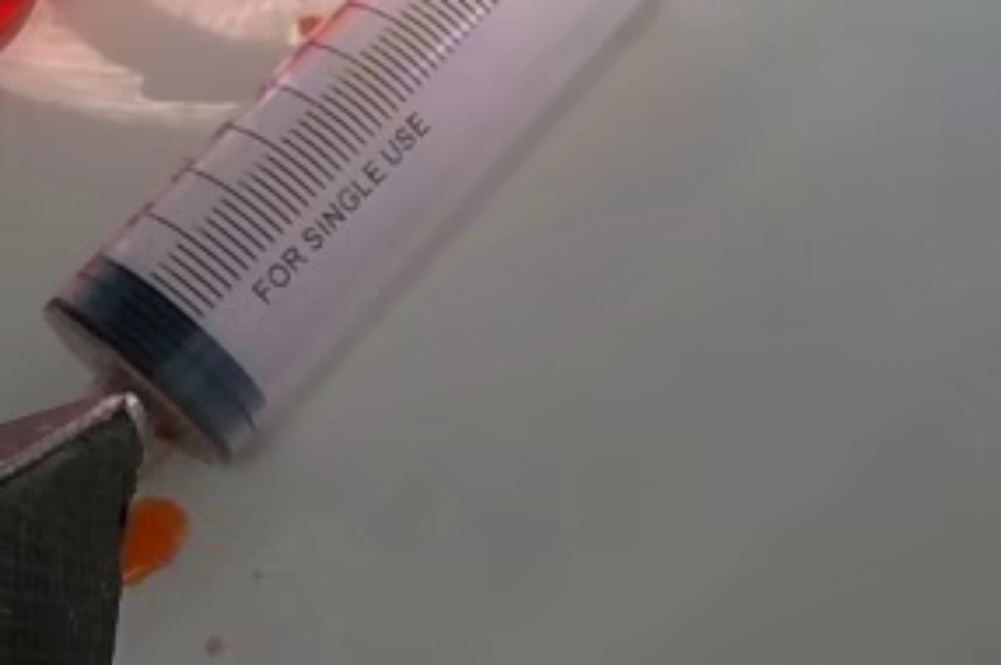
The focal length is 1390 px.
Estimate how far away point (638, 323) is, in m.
0.215
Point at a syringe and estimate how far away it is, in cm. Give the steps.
Position in the image: (260, 260)
Endpoints: (319, 30), (479, 187)
Size in the image = √((479 − 319)² + (187 − 30)²) = 224 px
True size ≈ 3.6 cm
Distance = focal length × true size / size in the image = 1390 × 3.6 / 224 = 22.3 cm
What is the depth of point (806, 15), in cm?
24.0
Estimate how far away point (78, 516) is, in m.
0.087
